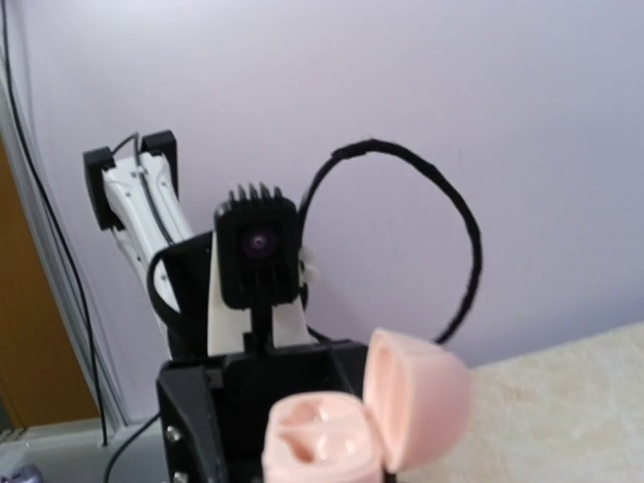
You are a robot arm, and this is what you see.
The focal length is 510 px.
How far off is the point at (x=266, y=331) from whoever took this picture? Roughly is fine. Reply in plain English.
Measured from the camera, the point at (x=266, y=331) is 24 centimetres away.
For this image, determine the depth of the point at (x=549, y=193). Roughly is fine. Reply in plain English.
The z-distance from the camera to the point at (x=549, y=193) is 71 centimetres.
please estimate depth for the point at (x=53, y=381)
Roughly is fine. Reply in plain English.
Looking through the camera, the point at (x=53, y=381) is about 144 centimetres away.
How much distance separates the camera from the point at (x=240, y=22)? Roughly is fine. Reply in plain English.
Seen from the camera, the point at (x=240, y=22) lies at a depth of 65 centimetres.
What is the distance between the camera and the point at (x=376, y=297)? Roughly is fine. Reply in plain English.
The z-distance from the camera to the point at (x=376, y=297) is 75 centimetres.
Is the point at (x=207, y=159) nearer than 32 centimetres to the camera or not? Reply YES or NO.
NO.
